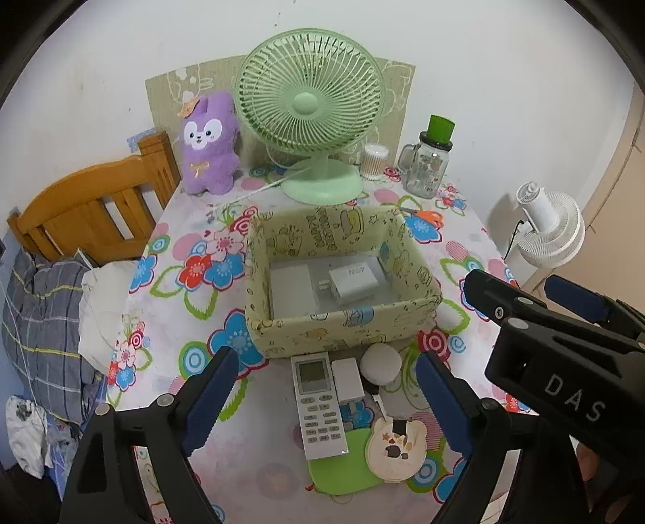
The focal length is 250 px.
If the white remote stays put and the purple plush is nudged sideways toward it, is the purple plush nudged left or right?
right

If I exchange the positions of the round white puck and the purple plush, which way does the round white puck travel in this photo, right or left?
left

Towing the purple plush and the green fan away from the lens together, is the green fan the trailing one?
yes

